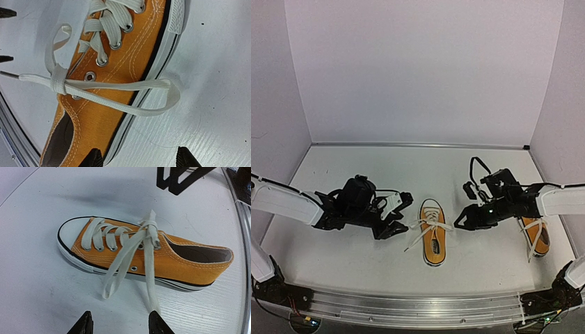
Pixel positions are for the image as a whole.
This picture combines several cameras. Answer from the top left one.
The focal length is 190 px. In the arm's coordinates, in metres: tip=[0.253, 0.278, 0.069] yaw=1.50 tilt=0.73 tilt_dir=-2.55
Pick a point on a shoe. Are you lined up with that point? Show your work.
Shoe: at (133, 47)
Going straight down, the gripper lands at: (181, 125)
Offset right in the image ≈ -0.027 m
Offset up in the image ≈ 0.066 m
Image right, in the arm's axes = (cos(yaw), sin(yaw)) = (cos(1.50), sin(1.50)) = (0.071, 0.997)
Image up, in the arm's axes = (-sin(yaw), cos(yaw)) = (-0.997, 0.071)
Move = offset right * image right + offset up * image up = -0.027 * (0.071, 0.997) + 0.066 * (-0.997, 0.071) = (-0.068, -0.022) m
Goal = tip + move = (0.253, 0.278) + (-0.068, -0.022) = (0.185, 0.256) m
Distance to move = sqrt((-0.068)^2 + (-0.022)^2) = 0.071 m
Lined up (within 0.02 m)? 0.071 >= 0.02, so no
